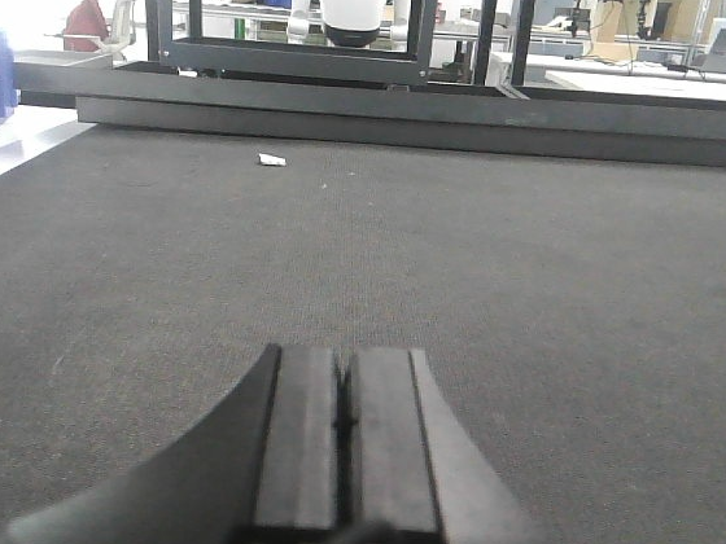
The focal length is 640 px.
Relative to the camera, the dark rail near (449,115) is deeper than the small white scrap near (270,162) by 12.4 centimetres.
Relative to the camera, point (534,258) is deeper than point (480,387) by 19.6 centimetres.
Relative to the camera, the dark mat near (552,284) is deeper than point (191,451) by 44.6 centimetres.
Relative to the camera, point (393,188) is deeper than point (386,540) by 66.5 centimetres.
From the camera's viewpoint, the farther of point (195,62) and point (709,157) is point (195,62).
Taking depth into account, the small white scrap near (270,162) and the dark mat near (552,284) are 39.9 centimetres apart.
